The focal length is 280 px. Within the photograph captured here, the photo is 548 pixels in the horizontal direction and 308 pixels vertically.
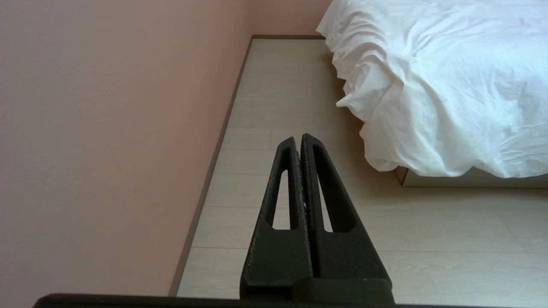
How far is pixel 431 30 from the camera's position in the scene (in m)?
1.032

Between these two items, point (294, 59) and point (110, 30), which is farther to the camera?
point (294, 59)

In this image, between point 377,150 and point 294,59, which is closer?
point 377,150

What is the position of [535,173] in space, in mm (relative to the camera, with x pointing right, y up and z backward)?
(924, -58, -982)

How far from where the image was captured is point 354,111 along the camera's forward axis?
100.0 centimetres

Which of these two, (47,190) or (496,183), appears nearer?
(47,190)

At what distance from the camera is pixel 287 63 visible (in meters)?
2.411

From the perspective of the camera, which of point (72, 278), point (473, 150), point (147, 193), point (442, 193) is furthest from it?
point (442, 193)

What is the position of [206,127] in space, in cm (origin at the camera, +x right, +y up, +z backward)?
(-30.0, 13.2, -122.4)

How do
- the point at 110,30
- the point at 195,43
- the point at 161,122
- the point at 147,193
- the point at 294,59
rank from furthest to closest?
the point at 294,59
the point at 195,43
the point at 161,122
the point at 147,193
the point at 110,30

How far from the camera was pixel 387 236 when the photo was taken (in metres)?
1.043

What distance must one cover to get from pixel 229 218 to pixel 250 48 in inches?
81.55

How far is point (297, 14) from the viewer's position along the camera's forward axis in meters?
2.831

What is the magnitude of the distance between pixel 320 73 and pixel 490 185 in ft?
4.609

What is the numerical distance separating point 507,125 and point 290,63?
5.890ft

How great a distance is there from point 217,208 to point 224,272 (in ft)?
0.939

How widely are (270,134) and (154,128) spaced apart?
0.899 metres

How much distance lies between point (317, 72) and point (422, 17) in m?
1.083

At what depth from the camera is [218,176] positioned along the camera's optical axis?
130.9cm

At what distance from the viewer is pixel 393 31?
1059 mm

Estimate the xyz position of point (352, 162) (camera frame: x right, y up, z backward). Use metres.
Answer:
(0.381, -0.025, -1.373)

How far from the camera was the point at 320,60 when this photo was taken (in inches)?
96.53

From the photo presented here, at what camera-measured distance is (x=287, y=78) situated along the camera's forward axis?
84.96 inches
